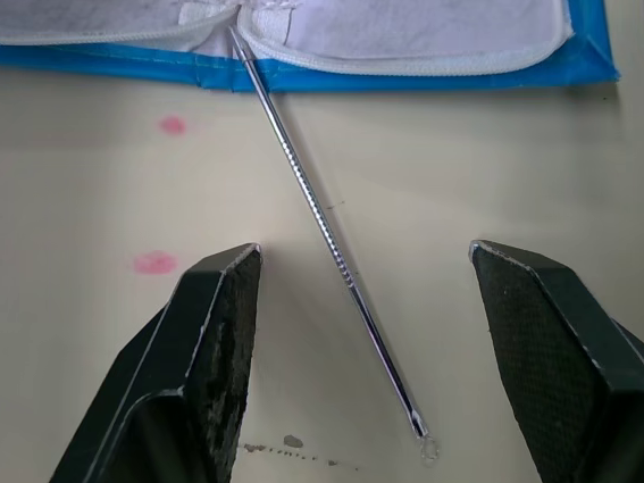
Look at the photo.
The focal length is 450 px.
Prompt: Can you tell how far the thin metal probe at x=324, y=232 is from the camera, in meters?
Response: Roughly 0.11 m.

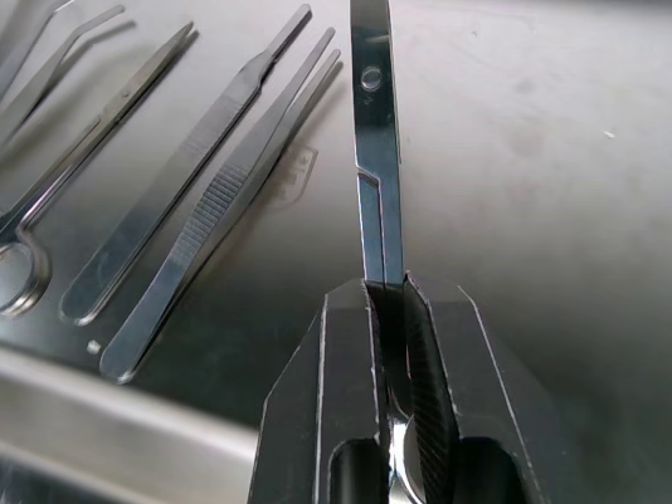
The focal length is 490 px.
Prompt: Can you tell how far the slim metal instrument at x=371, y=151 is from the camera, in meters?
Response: Roughly 0.10 m.

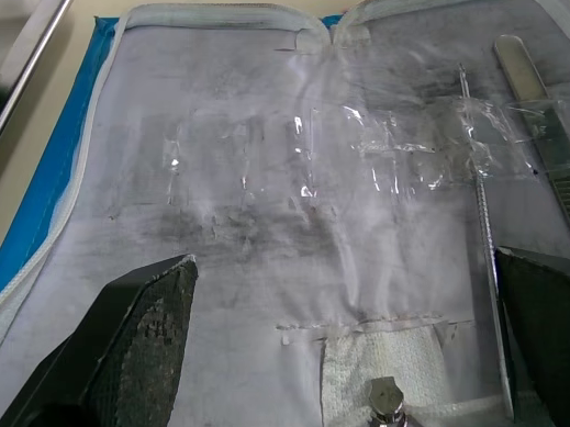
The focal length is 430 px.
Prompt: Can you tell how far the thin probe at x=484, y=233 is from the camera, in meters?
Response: Roughly 0.10 m.

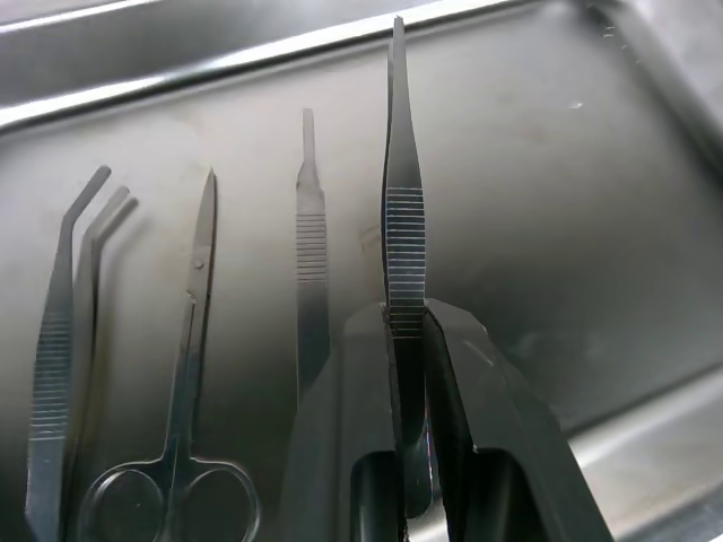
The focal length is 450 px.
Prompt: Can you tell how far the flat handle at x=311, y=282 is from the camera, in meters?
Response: Roughly 0.14 m.

